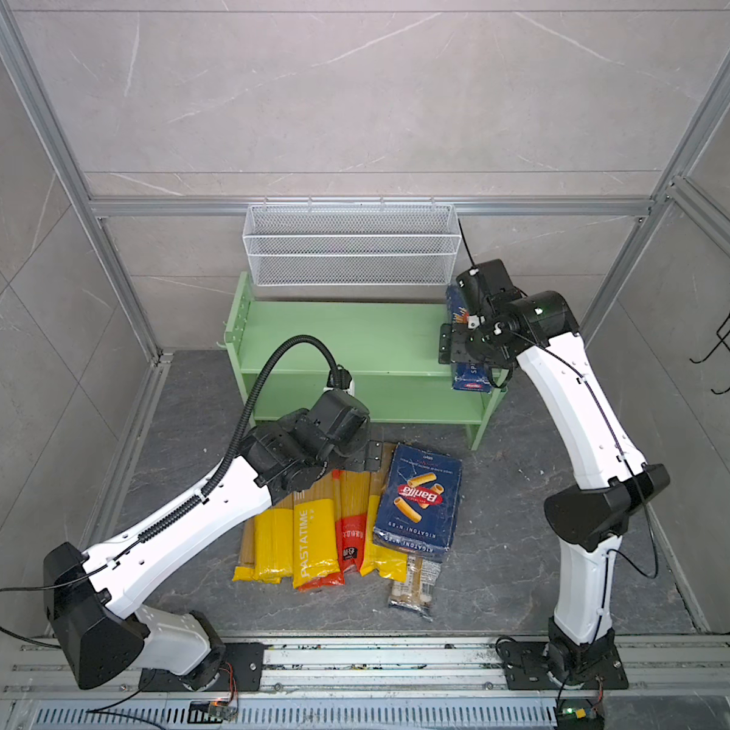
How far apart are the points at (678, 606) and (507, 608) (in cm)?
32.1
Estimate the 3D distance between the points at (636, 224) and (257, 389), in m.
0.94
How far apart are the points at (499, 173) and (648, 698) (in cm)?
97.1
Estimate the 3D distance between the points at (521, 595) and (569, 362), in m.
0.53
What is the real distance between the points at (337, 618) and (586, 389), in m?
0.59
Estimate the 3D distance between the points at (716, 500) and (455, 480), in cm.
43.8
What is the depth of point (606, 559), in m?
0.57
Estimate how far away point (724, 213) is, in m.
0.79
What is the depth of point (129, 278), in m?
1.08
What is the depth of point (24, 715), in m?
0.71
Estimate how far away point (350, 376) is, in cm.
67.0
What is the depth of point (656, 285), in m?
0.97
